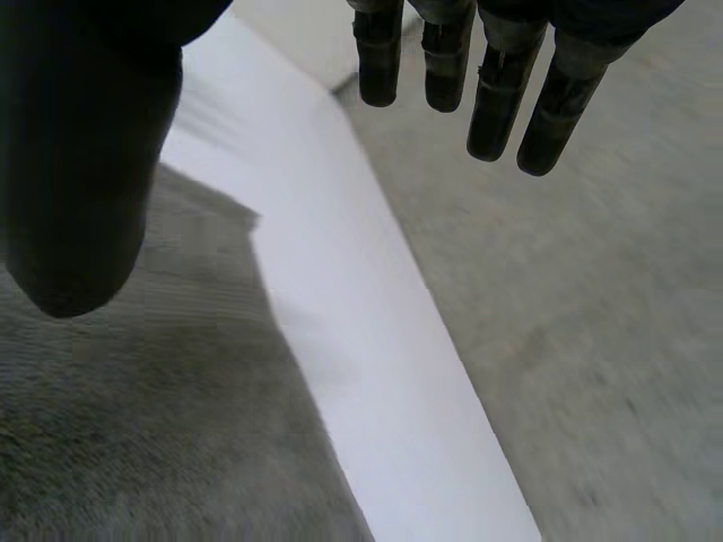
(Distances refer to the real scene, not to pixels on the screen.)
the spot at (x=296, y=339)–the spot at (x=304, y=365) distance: 0.9 inches.
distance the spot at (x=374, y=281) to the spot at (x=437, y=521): 10.5 inches.
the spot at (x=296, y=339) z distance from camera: 14.2 inches.
